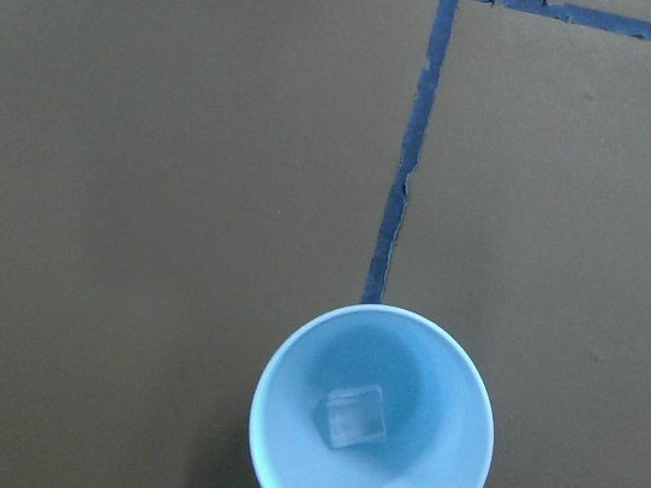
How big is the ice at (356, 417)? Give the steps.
Physical span ≈ 2.3 cm
Endpoints: (353, 388), (359, 444)
Apparent span = √((359 - 353)² + (444 - 388)²) = 56 px
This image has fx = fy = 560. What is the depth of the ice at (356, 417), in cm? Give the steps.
Distance = focal length × physical span / apparent span = 560 × 2.3 / 56 = 23.0 cm
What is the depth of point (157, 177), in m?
0.272
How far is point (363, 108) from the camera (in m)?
0.276
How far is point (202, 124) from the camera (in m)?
0.276
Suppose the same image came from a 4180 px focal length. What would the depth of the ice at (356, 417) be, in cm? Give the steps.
Distance = focal length × physical span / apparent span = 4180 × 2.3 / 56 = 171.7 cm
